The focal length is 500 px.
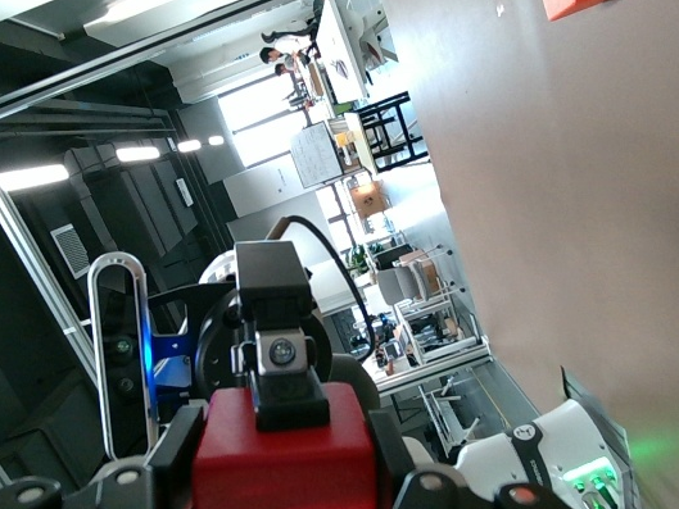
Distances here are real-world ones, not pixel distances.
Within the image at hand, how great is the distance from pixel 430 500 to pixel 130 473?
69mm

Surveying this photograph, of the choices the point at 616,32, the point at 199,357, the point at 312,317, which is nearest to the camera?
the point at 312,317

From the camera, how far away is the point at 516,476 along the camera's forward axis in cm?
85.2

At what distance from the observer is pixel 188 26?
1268 mm

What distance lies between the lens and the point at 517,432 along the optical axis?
0.906 metres

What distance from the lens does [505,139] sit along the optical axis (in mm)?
840

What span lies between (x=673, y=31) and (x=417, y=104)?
3.280ft

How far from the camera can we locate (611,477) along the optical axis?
0.852 metres

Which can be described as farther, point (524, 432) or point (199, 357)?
point (524, 432)

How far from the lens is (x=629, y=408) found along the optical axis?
2.409 ft

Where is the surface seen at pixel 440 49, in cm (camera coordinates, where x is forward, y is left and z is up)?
(100.3, -20.3, 41.3)

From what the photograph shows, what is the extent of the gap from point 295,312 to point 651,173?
18.59 inches

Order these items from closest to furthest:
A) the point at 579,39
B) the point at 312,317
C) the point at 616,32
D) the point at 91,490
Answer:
the point at 91,490 < the point at 312,317 < the point at 616,32 < the point at 579,39

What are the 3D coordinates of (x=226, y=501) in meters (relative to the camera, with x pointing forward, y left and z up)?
(0.130, 0.030, -0.066)

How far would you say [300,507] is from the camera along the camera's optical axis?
132mm

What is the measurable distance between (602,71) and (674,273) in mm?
220

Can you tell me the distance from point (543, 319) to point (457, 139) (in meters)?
0.432

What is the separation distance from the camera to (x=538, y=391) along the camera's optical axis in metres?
1.198

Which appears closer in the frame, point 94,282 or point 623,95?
point 94,282

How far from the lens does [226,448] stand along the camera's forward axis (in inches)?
5.24

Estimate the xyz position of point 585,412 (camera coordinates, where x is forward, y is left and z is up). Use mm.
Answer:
(891, -438, -281)

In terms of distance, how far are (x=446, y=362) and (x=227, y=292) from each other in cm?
147.7

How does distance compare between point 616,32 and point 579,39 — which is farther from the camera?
point 579,39
